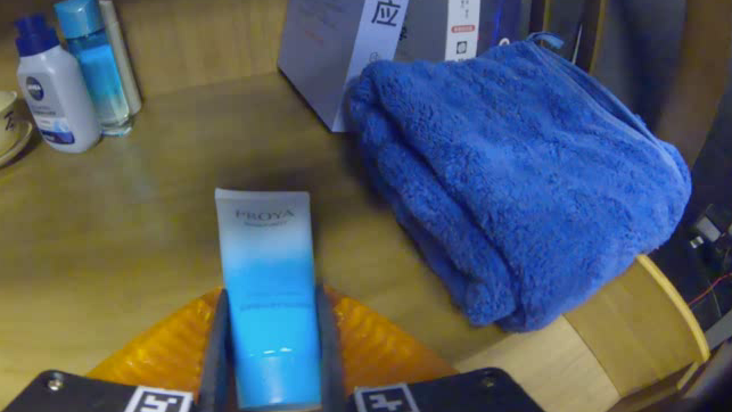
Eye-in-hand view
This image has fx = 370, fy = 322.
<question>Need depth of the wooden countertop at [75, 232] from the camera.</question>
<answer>0.179 meters.</answer>
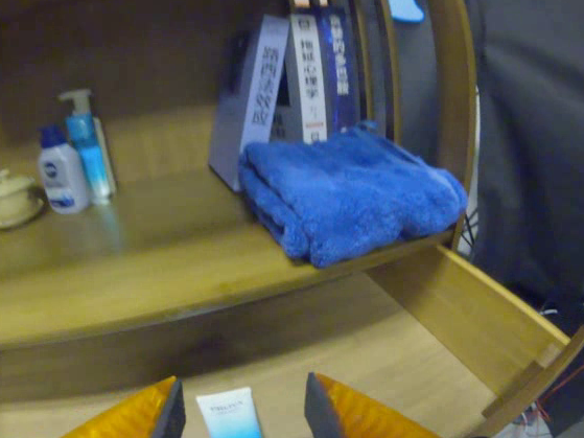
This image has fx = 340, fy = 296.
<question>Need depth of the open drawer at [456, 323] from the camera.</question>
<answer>0.289 meters.</answer>
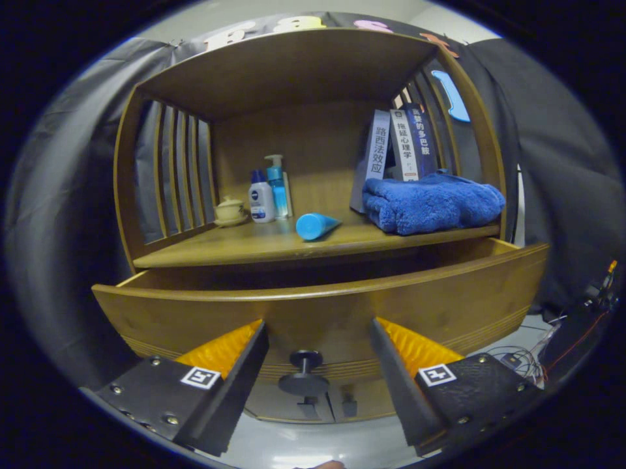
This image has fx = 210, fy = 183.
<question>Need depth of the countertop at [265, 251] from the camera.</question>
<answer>0.228 meters.</answer>
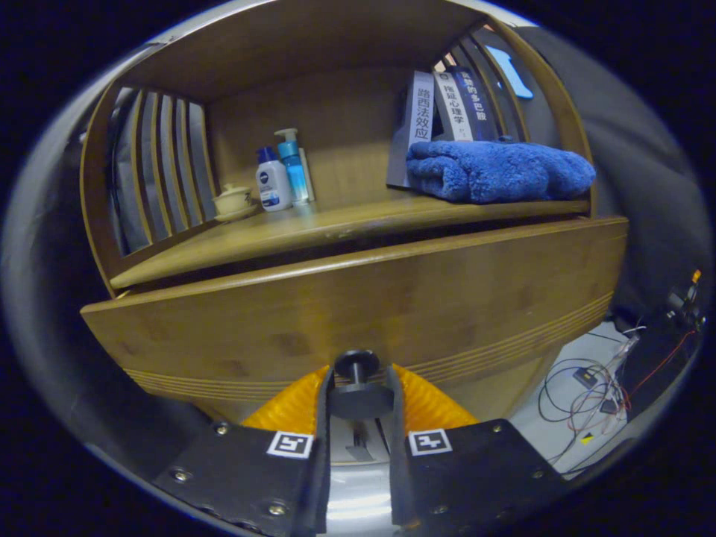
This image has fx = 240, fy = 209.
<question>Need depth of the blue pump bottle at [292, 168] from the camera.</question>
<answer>0.402 meters.</answer>
